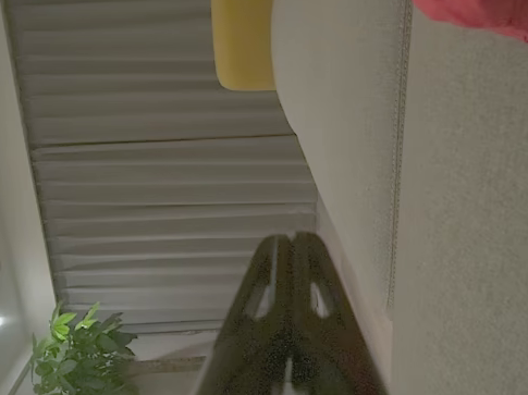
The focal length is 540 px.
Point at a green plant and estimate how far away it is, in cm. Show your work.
Position in the image: (84, 353)
Edges: (33, 374), (128, 369)
Apparent size = √((128 - 33)² + (374 - 369)²) = 95 px
Physical size ≈ 60.9 cm
Distance = focal length × physical size / apparent size = 540 × 60.9 / 95 = 346.2 cm
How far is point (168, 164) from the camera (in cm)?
390.3
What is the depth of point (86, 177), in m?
3.885
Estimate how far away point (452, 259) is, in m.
0.292
